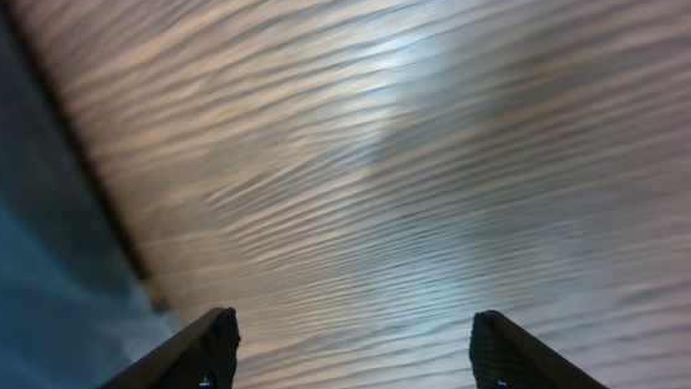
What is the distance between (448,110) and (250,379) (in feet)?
0.632

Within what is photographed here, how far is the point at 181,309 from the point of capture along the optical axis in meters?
0.234

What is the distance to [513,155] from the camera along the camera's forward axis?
15.3cm

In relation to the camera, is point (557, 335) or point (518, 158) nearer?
point (518, 158)

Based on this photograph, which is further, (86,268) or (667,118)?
(86,268)

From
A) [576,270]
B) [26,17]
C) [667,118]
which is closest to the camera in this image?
[667,118]

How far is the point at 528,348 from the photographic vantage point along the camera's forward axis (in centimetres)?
7.0

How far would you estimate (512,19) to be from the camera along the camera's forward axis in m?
0.137

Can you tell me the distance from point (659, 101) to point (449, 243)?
92 millimetres

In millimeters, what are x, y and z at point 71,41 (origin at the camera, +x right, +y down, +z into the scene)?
(-129, -72, 187)

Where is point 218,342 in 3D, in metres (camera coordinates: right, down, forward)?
(-0.027, 0.032, 0.087)

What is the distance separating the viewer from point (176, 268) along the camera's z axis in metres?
0.223

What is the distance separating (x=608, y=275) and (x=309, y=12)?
16.0 centimetres

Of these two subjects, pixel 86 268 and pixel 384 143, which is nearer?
pixel 384 143

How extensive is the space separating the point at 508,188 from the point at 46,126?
0.223 metres

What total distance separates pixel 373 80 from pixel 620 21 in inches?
3.40

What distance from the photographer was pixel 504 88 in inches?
5.73

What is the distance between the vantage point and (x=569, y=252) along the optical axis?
162 millimetres

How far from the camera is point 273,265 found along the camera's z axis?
204 mm

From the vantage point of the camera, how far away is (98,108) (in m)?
0.197

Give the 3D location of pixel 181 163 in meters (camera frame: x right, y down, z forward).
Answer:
(-0.080, -0.015, 0.196)

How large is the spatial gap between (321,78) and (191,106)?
0.212 feet

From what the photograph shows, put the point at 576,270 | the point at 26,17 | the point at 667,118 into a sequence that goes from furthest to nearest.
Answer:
the point at 26,17 → the point at 576,270 → the point at 667,118
